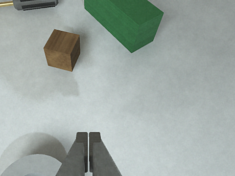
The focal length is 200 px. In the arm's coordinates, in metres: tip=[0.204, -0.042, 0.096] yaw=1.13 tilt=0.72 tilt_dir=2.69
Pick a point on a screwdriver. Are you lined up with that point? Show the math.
Screwdriver: at (20, 4)
Spot straight below the gripper: (88, 156)
Offset right in the image ≈ -0.088 m
Offset up in the image ≈ 0.193 m
Image right, in the arm's axes = (cos(yaw), sin(yaw)) = (cos(1.13), sin(1.13)) = (0.427, 0.904)
Image up, in the arm's axes = (-sin(yaw), cos(yaw)) = (-0.904, 0.427)
Move = offset right * image right + offset up * image up = -0.088 * (0.427, 0.904) + 0.193 * (-0.904, 0.427) = (-0.212, 0.003) m
Target = tip + move = (0.204, -0.042) + (-0.212, 0.003) = (-0.008, -0.039) m
Distance to move = sqrt((-0.212)^2 + 0.003^2) = 0.212 m
Lined up (within 0.02 m)? 0.212 >= 0.02, so no
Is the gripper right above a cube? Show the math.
Cube: at (63, 50)
Spot straight below the gripper: (88, 156)
Offset right in the image ≈ -0.025 m
Offset up in the image ≈ 0.099 m
Image right, in the arm's axes = (cos(yaw), sin(yaw)) = (cos(1.13), sin(1.13)) = (0.427, 0.904)
Image up, in the arm's axes = (-sin(yaw), cos(yaw)) = (-0.904, 0.427)
Move = offset right * image right + offset up * image up = -0.025 * (0.427, 0.904) + 0.099 * (-0.904, 0.427) = (-0.100, 0.020) m
Target = tip + move = (0.204, -0.042) + (-0.100, 0.020) = (0.104, -0.022) m
Distance to move = sqrt((-0.100)^2 + 0.020^2) = 0.102 m
Lined up (within 0.02 m)? 0.102 >= 0.02, so no
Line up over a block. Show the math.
Block: at (127, 20)
Spot straight below the gripper: (88, 156)
Offset right in the image ≈ 0.044 m
Offset up in the image ≈ 0.135 m
Image right, in the arm's axes = (cos(yaw), sin(yaw)) = (cos(1.13), sin(1.13)) = (0.427, 0.904)
Image up, in the arm's axes = (-sin(yaw), cos(yaw)) = (-0.904, 0.427)
Move = offset right * image right + offset up * image up = 0.044 * (0.427, 0.904) + 0.135 * (-0.904, 0.427) = (-0.103, 0.097) m
Target = tip + move = (0.204, -0.042) + (-0.103, 0.097) = (0.101, 0.055) m
Distance to move = sqrt((-0.103)^2 + 0.097^2) = 0.141 m
Lined up to begin with (within 0.02 m)? 0.141 >= 0.02, so no
